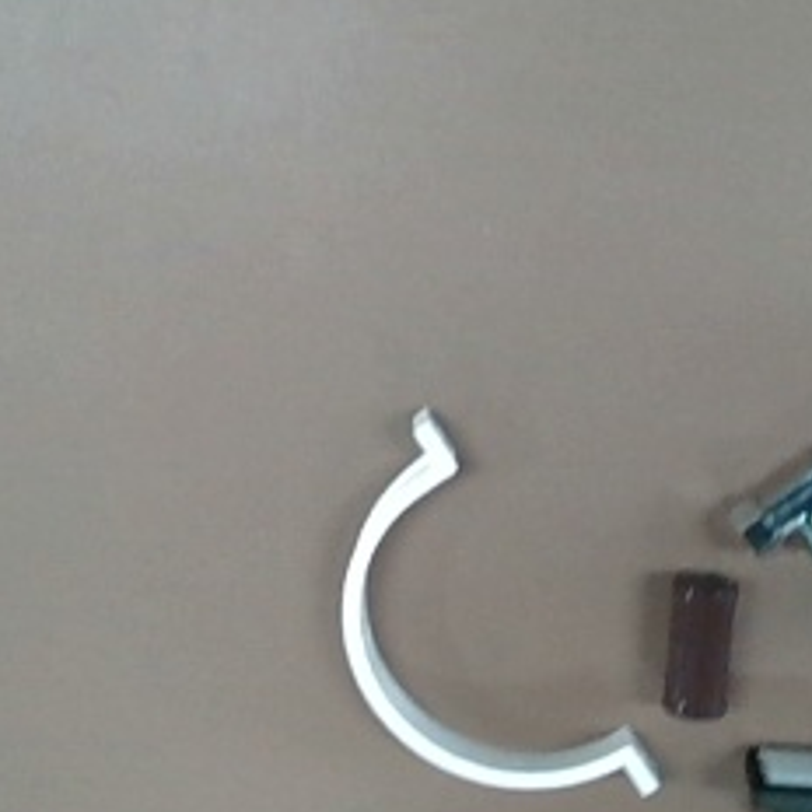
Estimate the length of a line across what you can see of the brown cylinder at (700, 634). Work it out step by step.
Real size ≈ 6.6 cm
Endpoints: (695, 719), (704, 572)
Size in the image = √((704 - 695)² + (719 - 572)²) = 147 px
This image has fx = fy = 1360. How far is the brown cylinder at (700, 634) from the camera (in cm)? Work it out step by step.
Depth = focal length × real size / size in the image = 1360 × 6.6 / 147 = 61.1 cm
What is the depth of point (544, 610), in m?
0.62
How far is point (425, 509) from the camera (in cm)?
61.2
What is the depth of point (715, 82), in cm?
56.4
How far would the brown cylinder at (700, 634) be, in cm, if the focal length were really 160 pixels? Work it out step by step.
Depth = focal length × real size / size in the image = 160 × 6.6 / 147 = 7.2 cm
